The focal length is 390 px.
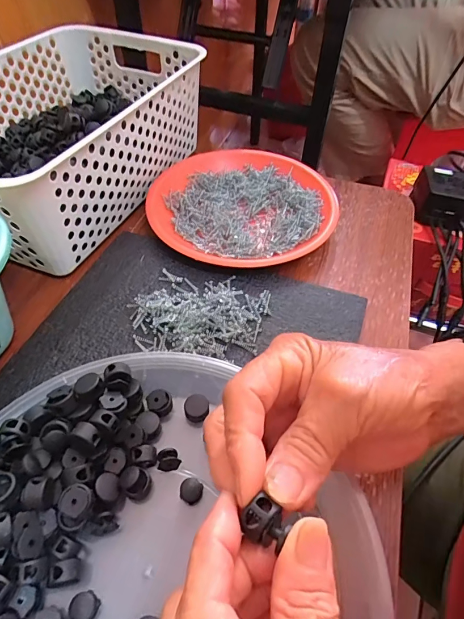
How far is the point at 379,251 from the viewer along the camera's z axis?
1.334 feet

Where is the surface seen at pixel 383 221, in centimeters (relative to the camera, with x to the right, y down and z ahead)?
(17.1, -9.9, 43.6)

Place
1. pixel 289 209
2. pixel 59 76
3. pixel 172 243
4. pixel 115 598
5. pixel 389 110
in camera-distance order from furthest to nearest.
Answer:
pixel 389 110, pixel 59 76, pixel 289 209, pixel 172 243, pixel 115 598

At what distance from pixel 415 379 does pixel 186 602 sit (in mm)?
130

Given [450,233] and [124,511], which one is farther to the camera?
[450,233]

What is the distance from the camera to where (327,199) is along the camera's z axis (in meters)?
0.41

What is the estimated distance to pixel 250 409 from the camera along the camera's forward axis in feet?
0.55

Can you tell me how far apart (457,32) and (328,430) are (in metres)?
0.79

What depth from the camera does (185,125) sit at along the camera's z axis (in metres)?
0.45

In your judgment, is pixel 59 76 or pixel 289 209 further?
pixel 59 76

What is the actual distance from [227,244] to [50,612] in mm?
302

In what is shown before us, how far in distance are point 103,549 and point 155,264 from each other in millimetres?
229

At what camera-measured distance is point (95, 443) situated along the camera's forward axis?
0.22 metres

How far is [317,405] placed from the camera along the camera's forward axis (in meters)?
0.17

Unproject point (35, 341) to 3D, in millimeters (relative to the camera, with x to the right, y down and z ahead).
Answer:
(-159, 25, 311)

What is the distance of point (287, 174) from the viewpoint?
447 millimetres

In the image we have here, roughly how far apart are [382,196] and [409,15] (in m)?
0.40

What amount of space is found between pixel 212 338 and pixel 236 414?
5.75 inches

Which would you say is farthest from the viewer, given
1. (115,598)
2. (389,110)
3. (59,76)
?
(389,110)

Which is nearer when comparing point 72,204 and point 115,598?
point 115,598

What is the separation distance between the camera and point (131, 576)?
21.4 centimetres

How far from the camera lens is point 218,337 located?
31.1cm

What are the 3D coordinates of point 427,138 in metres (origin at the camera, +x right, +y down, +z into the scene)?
(0.385, -0.336, 0.756)
